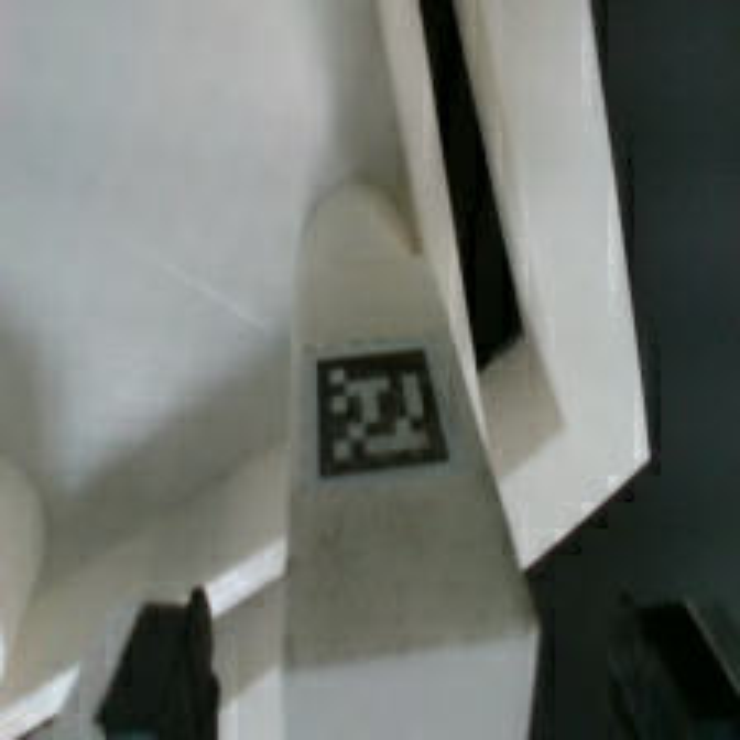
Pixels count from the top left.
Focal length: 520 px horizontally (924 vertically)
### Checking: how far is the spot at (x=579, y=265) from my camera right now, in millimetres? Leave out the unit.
120

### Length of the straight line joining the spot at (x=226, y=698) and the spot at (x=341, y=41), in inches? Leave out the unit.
4.1

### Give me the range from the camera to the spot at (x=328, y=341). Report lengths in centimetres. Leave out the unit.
10.0

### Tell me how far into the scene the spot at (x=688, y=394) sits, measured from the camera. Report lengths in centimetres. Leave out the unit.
17.1

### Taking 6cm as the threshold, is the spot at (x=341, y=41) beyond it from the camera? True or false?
True

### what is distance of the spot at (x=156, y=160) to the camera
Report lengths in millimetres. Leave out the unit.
130

